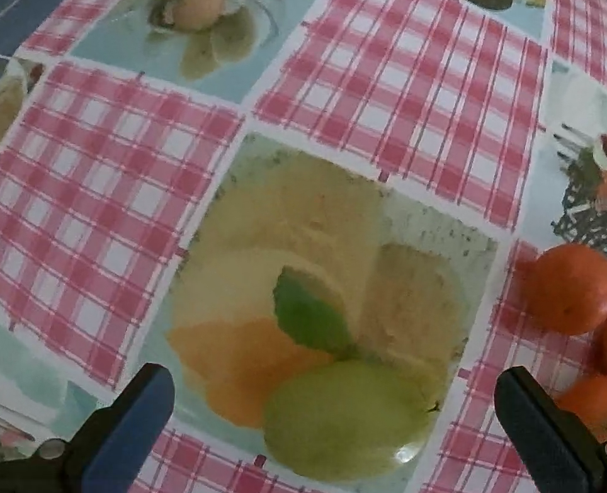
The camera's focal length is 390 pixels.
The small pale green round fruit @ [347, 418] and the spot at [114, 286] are 10.2 centimeters apart.
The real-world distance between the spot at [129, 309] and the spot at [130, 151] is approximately 6.8 centimeters.
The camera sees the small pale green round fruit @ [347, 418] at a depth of 10.0 centimeters.
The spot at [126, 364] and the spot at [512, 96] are 21.3 centimeters apart.
